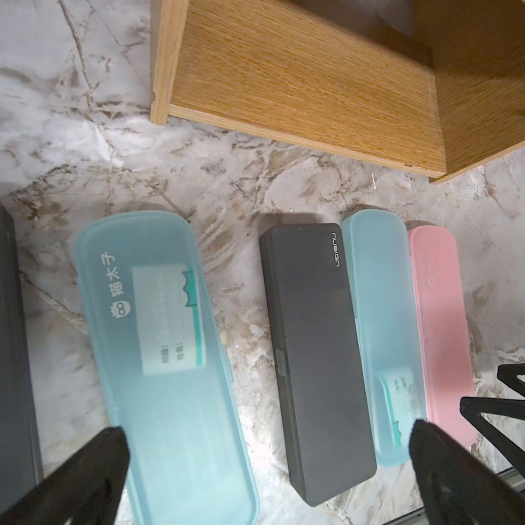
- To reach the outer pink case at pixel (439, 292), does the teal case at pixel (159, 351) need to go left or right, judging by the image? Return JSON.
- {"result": "right"}
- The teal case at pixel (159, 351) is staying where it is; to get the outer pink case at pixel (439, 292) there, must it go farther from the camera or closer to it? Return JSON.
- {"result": "closer"}
